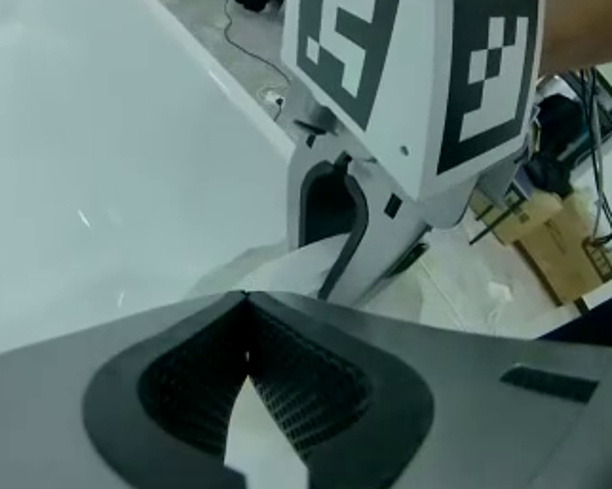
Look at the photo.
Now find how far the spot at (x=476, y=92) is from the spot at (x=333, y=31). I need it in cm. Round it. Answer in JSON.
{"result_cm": 5}
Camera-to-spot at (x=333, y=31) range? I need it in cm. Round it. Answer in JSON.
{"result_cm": 8}
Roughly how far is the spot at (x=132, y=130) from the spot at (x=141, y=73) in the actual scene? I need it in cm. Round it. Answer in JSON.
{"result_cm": 10}
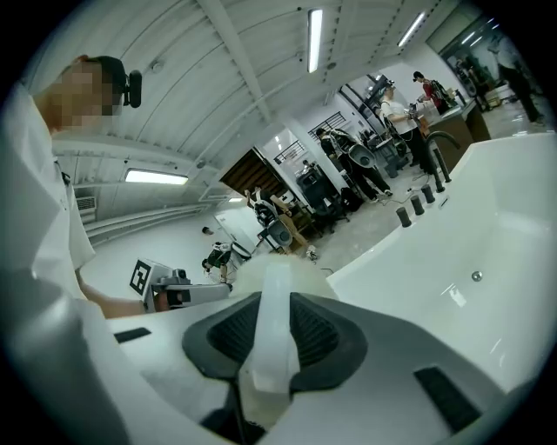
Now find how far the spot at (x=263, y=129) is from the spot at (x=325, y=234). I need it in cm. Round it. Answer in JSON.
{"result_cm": 272}
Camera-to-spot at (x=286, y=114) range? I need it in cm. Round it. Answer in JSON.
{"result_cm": 253}
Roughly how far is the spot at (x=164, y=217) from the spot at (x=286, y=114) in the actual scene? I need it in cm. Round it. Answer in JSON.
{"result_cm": 366}
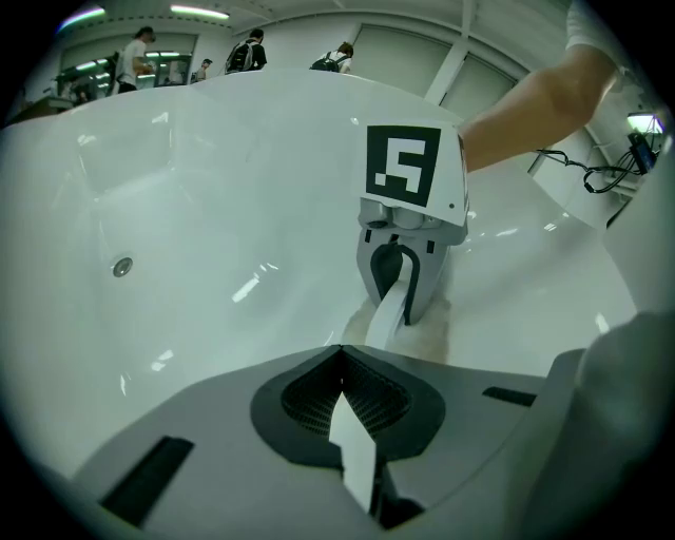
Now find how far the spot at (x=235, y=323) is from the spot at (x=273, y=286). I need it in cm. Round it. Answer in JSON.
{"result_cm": 13}
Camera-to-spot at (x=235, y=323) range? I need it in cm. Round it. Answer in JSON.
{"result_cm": 32}
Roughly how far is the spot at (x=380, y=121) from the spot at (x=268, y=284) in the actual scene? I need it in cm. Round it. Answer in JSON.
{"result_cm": 36}
